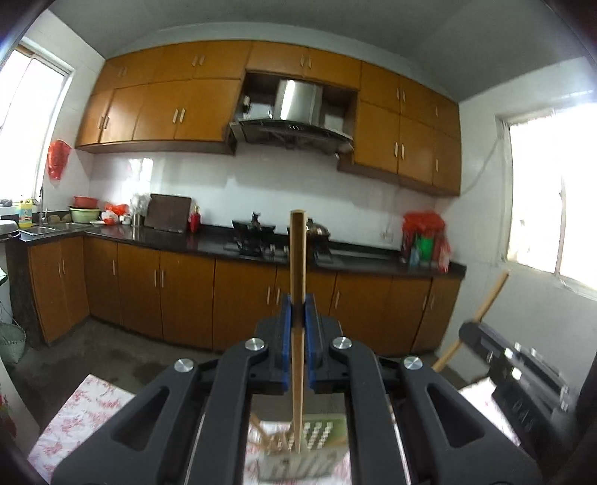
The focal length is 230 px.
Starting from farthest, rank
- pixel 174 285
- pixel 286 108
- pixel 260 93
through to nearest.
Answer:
pixel 260 93, pixel 286 108, pixel 174 285

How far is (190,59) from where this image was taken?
124.8cm

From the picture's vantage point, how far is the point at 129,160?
65.27 inches

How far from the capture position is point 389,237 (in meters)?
2.022

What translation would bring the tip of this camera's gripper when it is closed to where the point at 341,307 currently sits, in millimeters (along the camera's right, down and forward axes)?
(295, 389, 1320)

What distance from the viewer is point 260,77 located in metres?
1.421

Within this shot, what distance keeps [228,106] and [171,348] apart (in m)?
1.772

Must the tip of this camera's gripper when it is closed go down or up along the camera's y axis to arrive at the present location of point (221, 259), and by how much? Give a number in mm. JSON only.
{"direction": "down", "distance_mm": 63}

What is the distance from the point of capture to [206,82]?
4.291 feet

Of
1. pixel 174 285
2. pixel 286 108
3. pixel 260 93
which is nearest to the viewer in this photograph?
pixel 174 285

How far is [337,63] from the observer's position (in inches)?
54.98

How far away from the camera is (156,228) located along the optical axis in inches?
65.82

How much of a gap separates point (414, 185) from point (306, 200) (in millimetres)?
986

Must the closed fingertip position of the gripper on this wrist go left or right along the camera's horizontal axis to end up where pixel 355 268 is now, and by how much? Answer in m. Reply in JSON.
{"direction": "right", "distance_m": 0.373}

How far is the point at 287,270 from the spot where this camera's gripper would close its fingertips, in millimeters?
1255

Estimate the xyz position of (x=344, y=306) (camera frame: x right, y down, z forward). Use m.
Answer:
(0.310, 0.417, 1.452)

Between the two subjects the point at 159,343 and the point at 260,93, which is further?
the point at 260,93

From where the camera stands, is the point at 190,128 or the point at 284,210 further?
the point at 284,210

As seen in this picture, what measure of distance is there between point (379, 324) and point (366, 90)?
179.3cm

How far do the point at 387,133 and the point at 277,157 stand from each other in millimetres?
915

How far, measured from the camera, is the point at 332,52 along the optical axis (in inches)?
54.08

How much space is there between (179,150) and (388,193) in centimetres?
189.8

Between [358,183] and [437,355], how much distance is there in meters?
1.760

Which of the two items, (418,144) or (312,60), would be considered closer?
(312,60)

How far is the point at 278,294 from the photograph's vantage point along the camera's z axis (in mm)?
1380

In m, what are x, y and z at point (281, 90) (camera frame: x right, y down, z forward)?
(-0.118, -1.154, 1.455)

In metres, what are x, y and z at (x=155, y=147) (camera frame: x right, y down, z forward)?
(-1.174, -0.798, 1.521)
